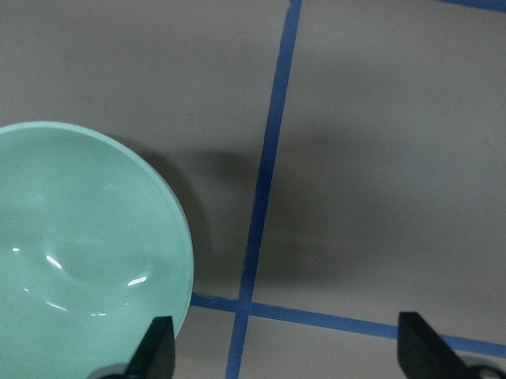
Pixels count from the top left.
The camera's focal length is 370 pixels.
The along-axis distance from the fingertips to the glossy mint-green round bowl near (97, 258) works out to 8.9 centimetres.
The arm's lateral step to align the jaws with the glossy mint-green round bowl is 12.0 centimetres left.
